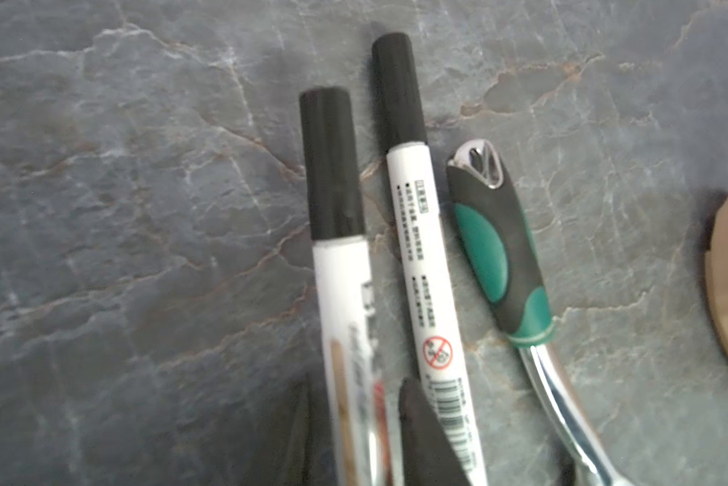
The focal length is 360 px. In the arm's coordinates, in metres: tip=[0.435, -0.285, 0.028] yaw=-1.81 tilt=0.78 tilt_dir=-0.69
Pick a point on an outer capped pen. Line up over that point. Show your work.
Outer capped pen: pixel (338, 284)
Spot straight below the gripper: (343, 403)
Gap right in the picture: about -0.006 m
Gap up in the picture: about 0.028 m
Picture right, in the arm's axes = (cos(yaw), sin(yaw)) = (cos(-1.81), sin(-1.81)) = (-0.237, -0.972)
Picture up, in the arm's axes = (-sin(yaw), cos(yaw)) = (0.972, -0.237)
Move = gap right * picture right + gap up * picture up = -0.006 * (-0.237, -0.972) + 0.028 * (0.972, -0.237) = (0.029, -0.001) m
Goal = tip + move = (0.435, -0.285) + (0.029, -0.001) = (0.464, -0.286) m
Length of the move = sqrt(0.029^2 + (-0.001)^2) = 0.029 m
Lined up already (within 0.02 m)? 0.029 >= 0.02, so no
